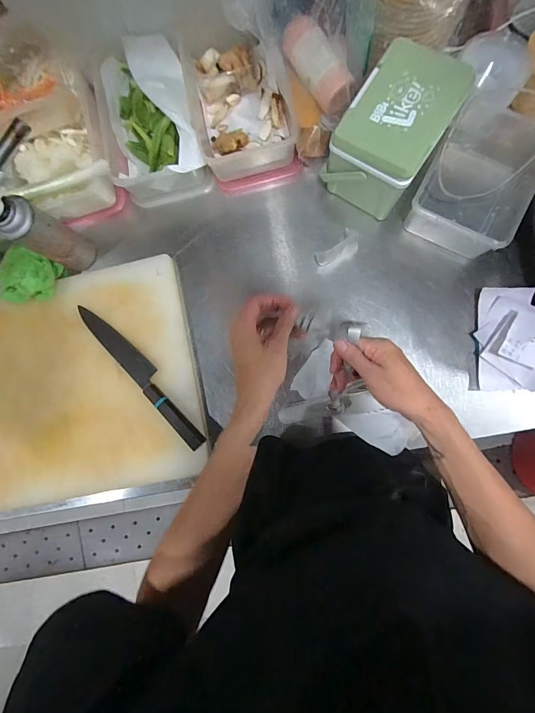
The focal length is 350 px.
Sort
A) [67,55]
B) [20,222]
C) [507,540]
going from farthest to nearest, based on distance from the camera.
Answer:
1. [67,55]
2. [20,222]
3. [507,540]

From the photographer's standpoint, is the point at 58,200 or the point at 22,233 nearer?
the point at 22,233

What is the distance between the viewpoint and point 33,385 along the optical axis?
0.63 meters

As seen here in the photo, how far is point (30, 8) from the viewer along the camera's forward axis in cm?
50.7

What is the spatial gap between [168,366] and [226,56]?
0.55 metres

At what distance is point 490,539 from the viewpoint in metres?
0.35

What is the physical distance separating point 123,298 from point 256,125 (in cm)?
39.3

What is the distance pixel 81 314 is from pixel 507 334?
711 millimetres

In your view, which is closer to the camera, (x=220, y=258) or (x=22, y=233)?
(x=22, y=233)

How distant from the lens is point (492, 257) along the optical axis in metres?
0.59

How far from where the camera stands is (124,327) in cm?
61.8

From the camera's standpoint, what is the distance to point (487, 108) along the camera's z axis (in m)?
0.57

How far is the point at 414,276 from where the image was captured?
0.62 meters

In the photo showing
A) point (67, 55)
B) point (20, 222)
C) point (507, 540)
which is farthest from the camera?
point (67, 55)

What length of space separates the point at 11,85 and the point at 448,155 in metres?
0.75

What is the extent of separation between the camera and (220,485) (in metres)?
0.40

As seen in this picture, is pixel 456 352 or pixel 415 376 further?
pixel 456 352

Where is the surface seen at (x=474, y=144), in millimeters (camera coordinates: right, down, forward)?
(354, -363, 592)

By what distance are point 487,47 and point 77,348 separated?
0.83 m

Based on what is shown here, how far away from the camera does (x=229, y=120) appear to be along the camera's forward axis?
62.6cm

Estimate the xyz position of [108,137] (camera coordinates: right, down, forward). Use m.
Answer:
(-0.280, -0.387, 0.610)

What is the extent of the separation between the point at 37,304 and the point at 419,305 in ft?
2.25

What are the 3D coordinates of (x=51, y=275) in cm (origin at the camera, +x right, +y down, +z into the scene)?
(-38.6, -14.5, 61.6)
